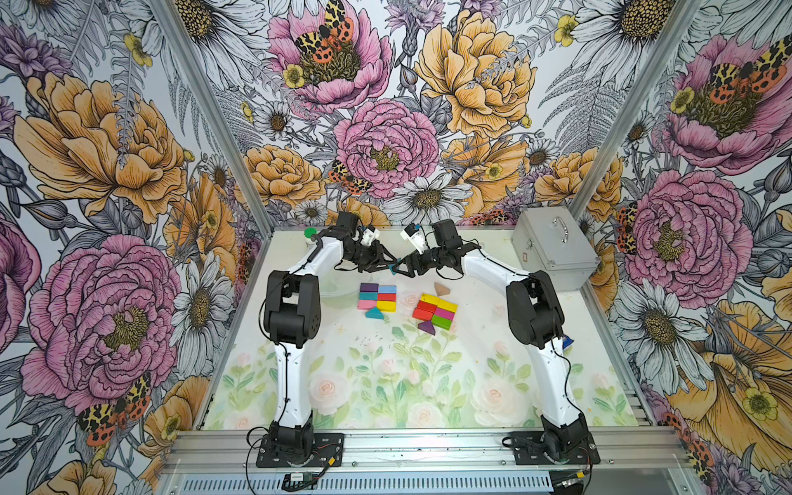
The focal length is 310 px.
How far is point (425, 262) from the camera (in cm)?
90.6
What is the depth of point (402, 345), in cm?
92.9
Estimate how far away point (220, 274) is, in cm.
96.2
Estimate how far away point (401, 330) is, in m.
0.965
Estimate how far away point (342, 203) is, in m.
1.194
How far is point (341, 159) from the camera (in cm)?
104.0
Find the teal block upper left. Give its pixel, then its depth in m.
(375, 312), 0.987 m
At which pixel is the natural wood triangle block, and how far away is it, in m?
(441, 290), 1.040 m
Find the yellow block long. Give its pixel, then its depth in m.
(432, 299), 1.024 m
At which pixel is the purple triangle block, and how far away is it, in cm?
(427, 326), 94.5 cm
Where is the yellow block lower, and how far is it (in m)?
(385, 306), 0.999 m
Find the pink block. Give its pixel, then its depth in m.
(364, 305), 1.007 m
